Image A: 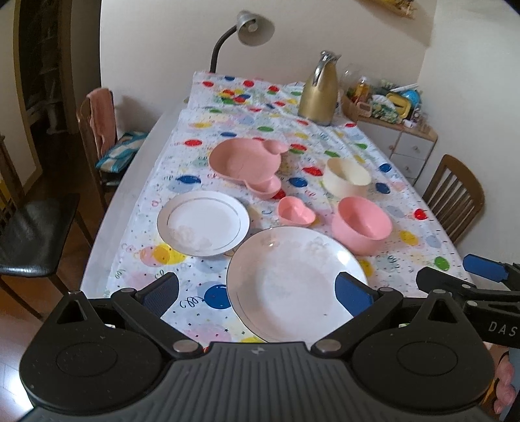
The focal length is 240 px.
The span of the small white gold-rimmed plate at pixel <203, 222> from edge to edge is 15.7 cm.
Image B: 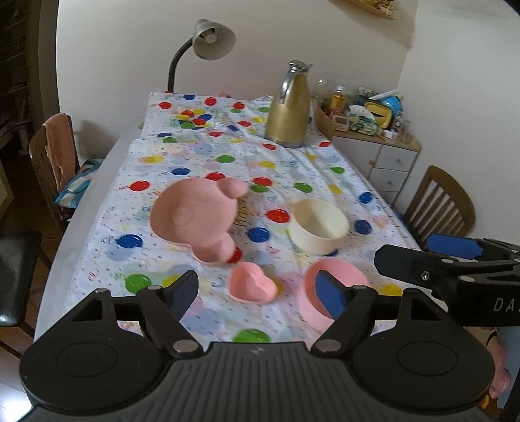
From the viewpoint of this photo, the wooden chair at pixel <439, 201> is 97.7 cm away.
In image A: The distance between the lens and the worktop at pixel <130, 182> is 47.4 cm.
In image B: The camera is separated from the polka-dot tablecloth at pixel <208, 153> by 67.4 cm.
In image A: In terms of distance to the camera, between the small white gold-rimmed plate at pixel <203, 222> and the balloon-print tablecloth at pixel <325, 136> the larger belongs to the balloon-print tablecloth.
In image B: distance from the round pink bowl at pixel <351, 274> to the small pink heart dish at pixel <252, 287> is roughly 16.1 cm
